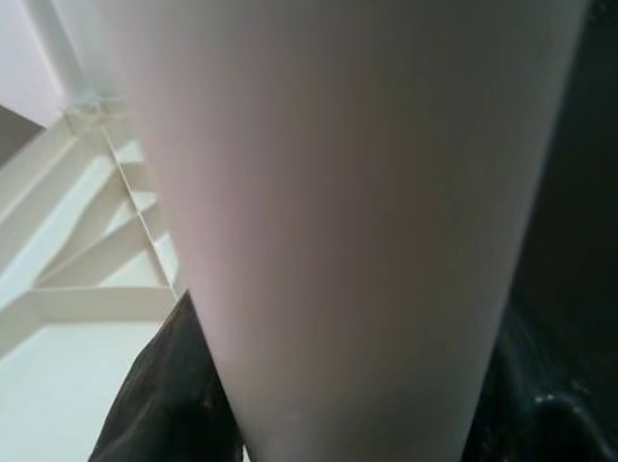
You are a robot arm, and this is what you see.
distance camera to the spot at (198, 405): 0.06 m.
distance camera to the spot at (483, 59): 0.05 m.
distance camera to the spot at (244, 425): 0.06 m.
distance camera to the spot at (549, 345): 0.06 m.
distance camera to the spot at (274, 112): 0.05 m.
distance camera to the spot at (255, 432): 0.06 m.
